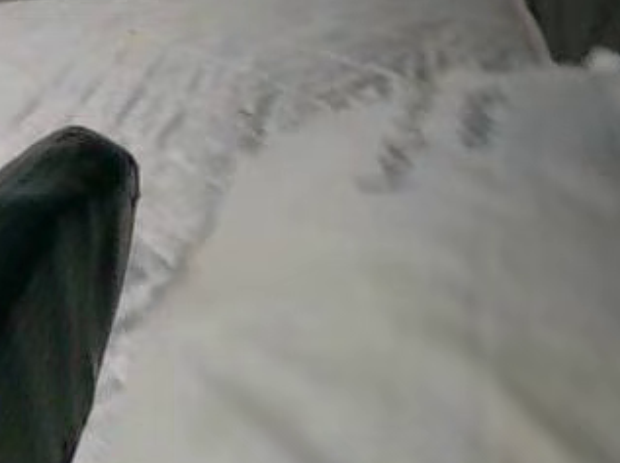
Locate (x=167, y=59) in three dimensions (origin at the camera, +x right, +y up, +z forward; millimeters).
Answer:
(-191, 231, 1052)

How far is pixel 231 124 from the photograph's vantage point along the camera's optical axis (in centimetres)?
86.3

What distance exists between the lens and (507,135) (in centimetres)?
42.4

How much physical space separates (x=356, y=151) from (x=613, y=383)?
0.665 ft

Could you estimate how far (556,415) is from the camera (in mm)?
259

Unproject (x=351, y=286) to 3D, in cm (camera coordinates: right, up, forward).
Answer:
(1.7, -2.2, 33.5)

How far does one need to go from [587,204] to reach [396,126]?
133 mm

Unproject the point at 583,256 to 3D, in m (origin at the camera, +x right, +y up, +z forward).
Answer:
(0.111, -0.010, 0.324)

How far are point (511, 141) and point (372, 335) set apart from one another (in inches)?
6.38

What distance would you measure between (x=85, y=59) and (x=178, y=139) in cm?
33.3

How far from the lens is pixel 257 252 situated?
0.362 m

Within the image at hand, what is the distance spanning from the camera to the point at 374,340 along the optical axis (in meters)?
0.309

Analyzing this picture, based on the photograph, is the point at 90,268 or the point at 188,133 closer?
the point at 90,268

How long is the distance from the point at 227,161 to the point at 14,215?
2.375ft

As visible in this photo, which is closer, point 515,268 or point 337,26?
point 515,268

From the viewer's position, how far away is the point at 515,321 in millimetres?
297

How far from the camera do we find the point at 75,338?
83 mm

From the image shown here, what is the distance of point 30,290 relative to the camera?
0.070m

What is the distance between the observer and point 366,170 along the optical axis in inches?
16.10

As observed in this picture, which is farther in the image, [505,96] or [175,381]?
[505,96]

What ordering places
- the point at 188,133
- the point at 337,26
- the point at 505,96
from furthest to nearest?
the point at 337,26 > the point at 188,133 > the point at 505,96

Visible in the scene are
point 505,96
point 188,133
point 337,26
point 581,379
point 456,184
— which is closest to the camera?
point 581,379

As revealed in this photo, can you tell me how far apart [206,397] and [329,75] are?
0.685 m
